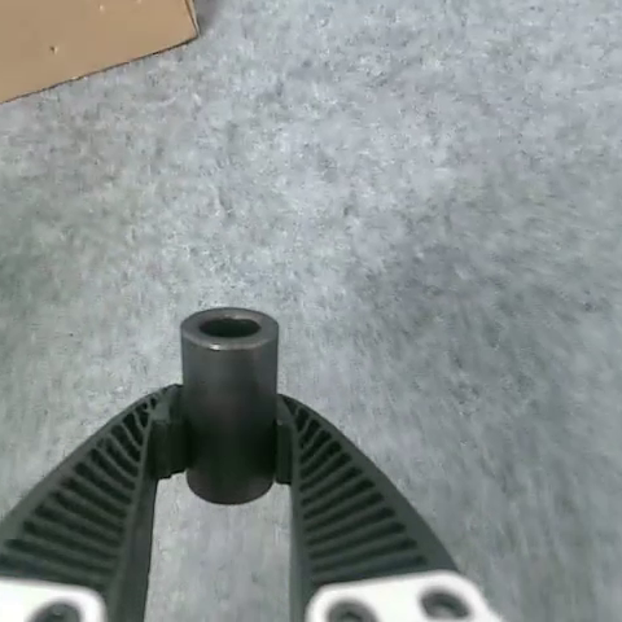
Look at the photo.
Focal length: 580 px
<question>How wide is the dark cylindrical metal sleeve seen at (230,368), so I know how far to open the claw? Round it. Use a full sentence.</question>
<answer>For the dark cylindrical metal sleeve seen at (230,368), the width is 2 cm.</answer>
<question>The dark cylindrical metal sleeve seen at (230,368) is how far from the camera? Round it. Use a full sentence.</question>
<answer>Relative to the camera, the dark cylindrical metal sleeve seen at (230,368) sits at a depth of 12 cm.</answer>
